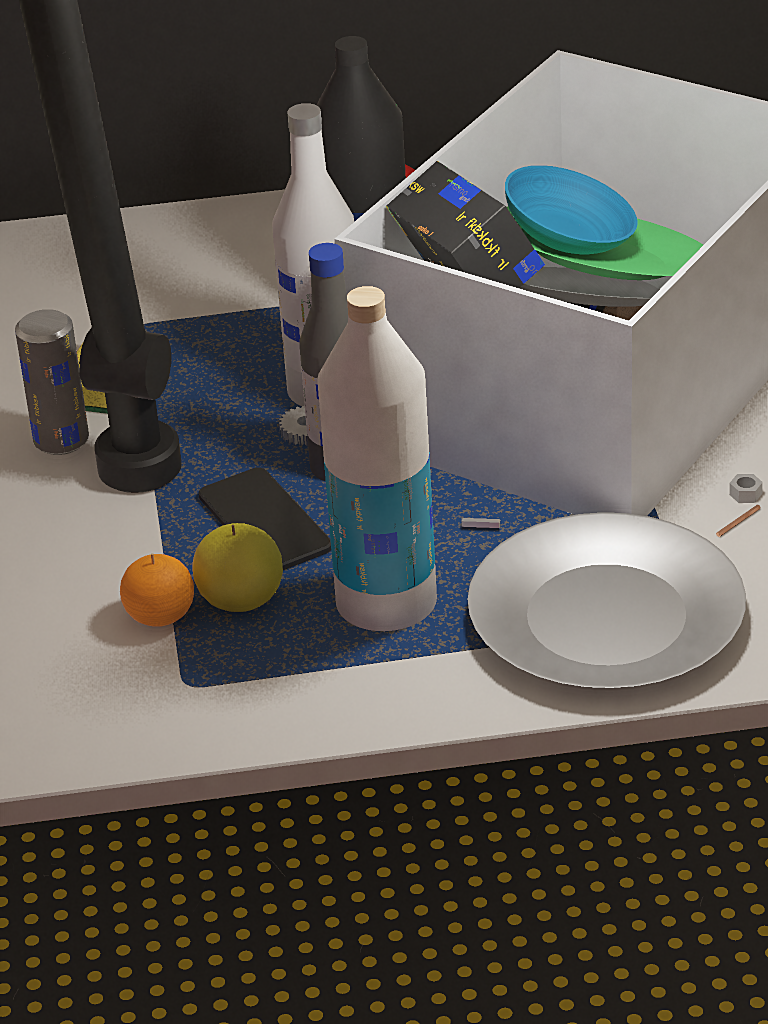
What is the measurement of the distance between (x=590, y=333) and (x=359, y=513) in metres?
0.26

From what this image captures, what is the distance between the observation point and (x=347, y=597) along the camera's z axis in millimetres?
2276

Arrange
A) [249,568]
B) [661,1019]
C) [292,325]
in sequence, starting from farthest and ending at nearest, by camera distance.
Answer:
1. [661,1019]
2. [292,325]
3. [249,568]

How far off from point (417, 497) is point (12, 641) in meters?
0.38

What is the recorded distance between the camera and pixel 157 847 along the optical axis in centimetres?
303.8

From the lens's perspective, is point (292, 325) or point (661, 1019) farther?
point (661, 1019)

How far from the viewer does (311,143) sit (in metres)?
2.40

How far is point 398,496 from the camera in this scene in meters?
2.20

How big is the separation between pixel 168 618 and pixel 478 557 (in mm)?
283

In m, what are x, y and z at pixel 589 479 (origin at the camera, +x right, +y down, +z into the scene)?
(0.182, -0.029, 2.362)

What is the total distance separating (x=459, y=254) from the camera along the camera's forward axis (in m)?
2.32

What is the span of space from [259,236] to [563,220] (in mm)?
430

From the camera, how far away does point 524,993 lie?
2833 millimetres

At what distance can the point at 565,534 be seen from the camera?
7.701 ft

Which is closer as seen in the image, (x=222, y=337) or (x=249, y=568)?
(x=249, y=568)

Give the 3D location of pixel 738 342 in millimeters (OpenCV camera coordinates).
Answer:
(326, -156, 2454)

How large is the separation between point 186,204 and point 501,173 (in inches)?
16.73

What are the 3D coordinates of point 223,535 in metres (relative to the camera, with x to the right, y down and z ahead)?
(-0.137, 0.020, 2.283)

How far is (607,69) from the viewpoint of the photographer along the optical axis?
2.61 meters

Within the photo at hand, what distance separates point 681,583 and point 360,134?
0.53 meters

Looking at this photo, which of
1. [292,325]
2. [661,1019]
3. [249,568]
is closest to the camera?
[249,568]

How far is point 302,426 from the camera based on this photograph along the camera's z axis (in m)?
2.51
